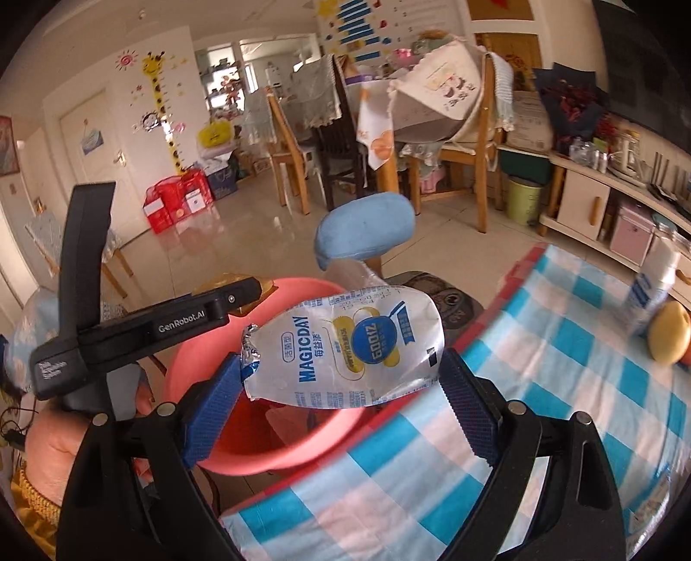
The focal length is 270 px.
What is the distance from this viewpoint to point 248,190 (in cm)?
261.5

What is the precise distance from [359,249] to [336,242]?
0.056 meters

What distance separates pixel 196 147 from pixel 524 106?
3107 millimetres

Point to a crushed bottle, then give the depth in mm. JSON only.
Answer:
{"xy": [345, 350], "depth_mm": 113}

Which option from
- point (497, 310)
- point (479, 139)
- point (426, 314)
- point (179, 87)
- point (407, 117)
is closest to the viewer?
point (426, 314)

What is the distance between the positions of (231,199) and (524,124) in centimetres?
261.0

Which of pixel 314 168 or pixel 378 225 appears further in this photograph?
pixel 314 168

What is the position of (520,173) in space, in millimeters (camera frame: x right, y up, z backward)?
(950, 577, -1081)

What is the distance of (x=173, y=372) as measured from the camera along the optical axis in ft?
0.736

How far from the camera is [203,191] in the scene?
244.1 cm

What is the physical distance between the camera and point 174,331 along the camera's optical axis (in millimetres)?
109

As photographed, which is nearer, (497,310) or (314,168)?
(497,310)

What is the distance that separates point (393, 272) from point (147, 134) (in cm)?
295.0

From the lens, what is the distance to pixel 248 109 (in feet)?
4.624

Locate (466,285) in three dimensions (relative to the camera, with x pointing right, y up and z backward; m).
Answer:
(0.503, -0.016, -0.982)

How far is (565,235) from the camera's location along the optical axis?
103.9cm

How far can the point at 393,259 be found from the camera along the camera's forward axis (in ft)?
3.913

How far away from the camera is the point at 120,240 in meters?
2.251
